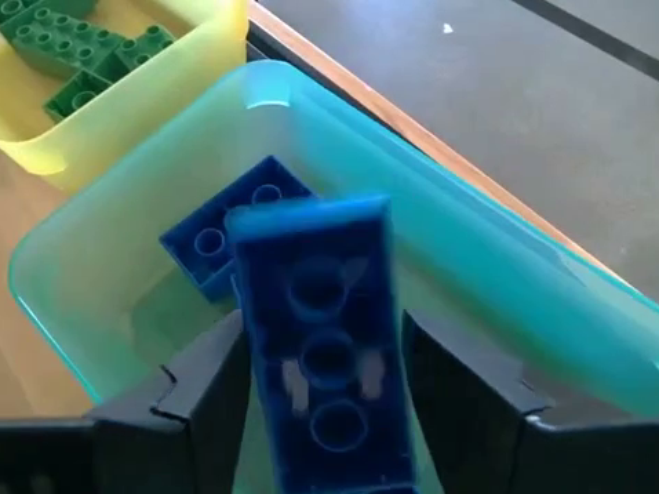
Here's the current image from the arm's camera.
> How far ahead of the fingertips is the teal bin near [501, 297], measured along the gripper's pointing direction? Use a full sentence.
The forward offset of the teal bin near [501, 297] from the gripper's fingertips along the tool axis is 6 cm.
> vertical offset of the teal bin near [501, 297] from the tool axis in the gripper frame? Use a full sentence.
The gripper's vertical error to the teal bin near [501, 297], expressed in its own frame, is 2 cm down.
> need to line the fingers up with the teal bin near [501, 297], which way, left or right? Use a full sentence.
To grasp the teal bin near [501, 297], the jaws have to slide right.
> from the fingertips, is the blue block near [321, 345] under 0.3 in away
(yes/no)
No
